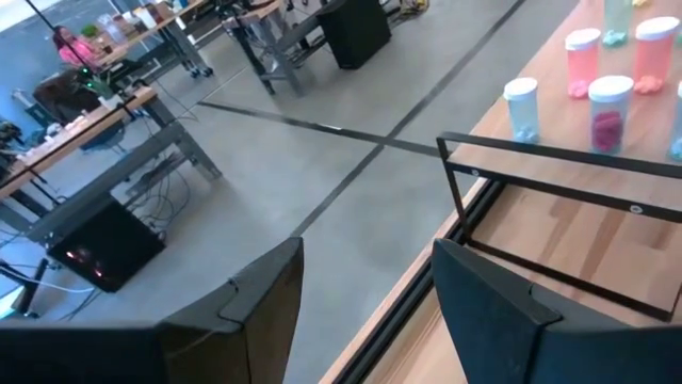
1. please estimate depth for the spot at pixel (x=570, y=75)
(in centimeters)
33.9 cm
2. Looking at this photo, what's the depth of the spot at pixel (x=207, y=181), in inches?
116.2 in
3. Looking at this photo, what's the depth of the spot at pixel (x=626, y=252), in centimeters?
36.2 cm
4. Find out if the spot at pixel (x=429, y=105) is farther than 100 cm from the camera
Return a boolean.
true
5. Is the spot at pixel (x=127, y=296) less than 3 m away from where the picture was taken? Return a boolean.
true
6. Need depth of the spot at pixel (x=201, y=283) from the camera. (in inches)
79.9 in
